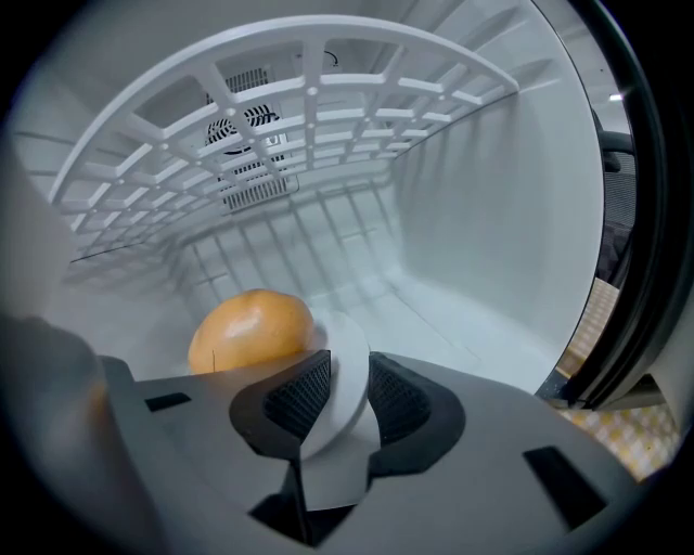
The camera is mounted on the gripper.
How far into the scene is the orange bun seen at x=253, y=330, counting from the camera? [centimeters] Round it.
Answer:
The orange bun seen at x=253, y=330 has a depth from the camera of 8 cm.
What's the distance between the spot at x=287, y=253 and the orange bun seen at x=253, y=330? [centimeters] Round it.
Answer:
The spot at x=287, y=253 and the orange bun seen at x=253, y=330 are 14 cm apart.
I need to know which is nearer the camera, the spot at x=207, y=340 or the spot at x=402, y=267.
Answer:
Of the spot at x=207, y=340 and the spot at x=402, y=267, the camera is closer to the spot at x=207, y=340.
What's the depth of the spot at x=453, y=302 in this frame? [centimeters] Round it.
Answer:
The camera sees the spot at x=453, y=302 at a depth of 15 cm.
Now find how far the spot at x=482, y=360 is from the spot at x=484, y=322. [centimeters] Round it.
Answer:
Between the spot at x=484, y=322 and the spot at x=482, y=360, the distance is 4 cm.
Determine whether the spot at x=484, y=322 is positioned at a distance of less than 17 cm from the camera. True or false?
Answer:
true
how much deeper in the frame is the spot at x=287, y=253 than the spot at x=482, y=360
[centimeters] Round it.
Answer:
The depth of the spot at x=287, y=253 exceeds that of the spot at x=482, y=360 by 11 cm.
